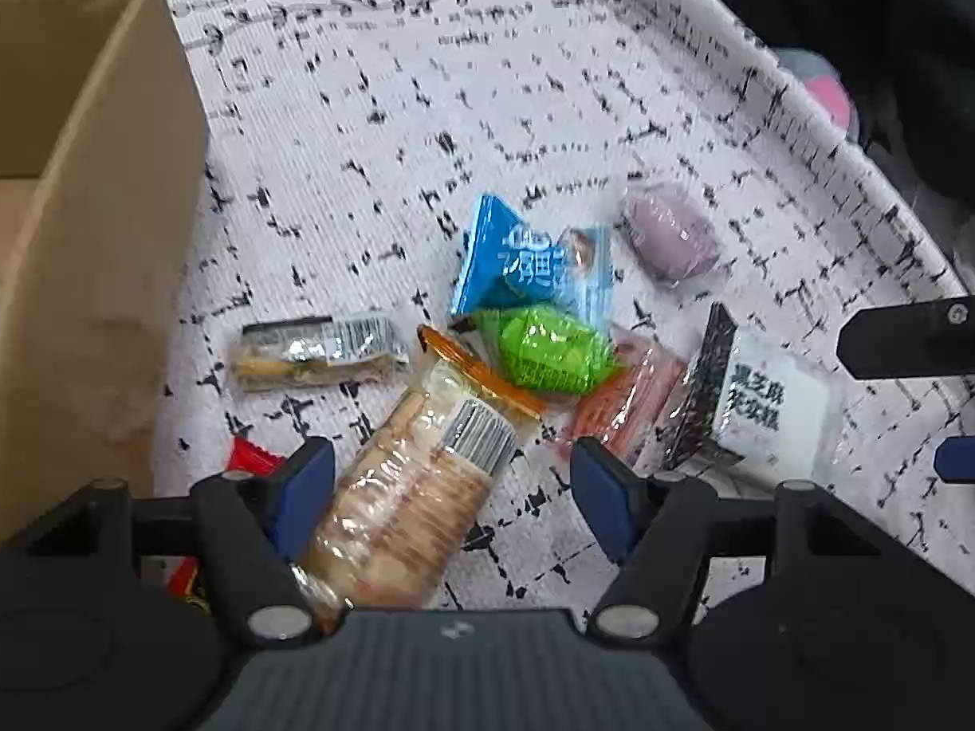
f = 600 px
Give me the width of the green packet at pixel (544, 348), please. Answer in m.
0.03 m
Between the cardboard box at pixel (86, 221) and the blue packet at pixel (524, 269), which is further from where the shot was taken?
the blue packet
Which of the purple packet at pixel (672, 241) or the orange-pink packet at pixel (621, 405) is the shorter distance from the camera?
the orange-pink packet
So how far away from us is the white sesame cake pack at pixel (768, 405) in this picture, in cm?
19 cm
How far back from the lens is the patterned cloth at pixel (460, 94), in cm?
26 cm
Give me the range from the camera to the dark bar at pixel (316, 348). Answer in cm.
18 cm
